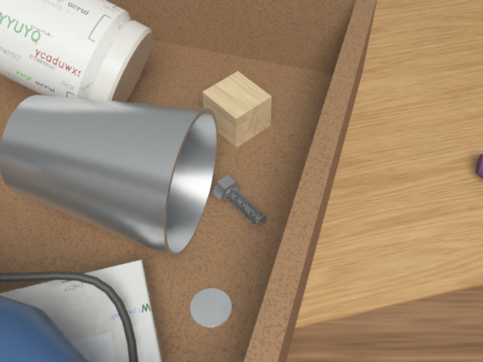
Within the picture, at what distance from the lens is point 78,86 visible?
1.161 ft

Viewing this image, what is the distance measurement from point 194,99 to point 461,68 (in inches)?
8.62

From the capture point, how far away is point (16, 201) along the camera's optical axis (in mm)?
384

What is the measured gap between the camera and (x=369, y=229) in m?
0.372

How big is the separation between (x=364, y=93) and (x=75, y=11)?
224mm

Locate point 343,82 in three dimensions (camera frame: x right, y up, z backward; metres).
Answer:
(0.061, 0.060, -0.349)

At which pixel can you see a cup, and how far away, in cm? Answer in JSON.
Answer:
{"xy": [115, 164], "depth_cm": 30.3}

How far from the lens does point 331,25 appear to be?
0.427m

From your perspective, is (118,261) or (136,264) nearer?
(136,264)

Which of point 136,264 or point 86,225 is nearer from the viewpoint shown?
point 136,264

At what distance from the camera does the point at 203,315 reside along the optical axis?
33.0 cm

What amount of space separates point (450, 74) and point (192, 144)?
0.230 metres

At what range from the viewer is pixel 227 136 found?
414mm

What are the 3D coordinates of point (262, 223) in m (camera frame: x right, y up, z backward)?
(0.013, -0.027, -0.365)

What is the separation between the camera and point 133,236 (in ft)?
1.044

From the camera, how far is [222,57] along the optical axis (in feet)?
1.560

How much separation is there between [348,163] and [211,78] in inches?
5.21

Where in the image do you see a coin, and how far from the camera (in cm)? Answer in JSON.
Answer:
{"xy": [210, 308], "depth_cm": 33.3}
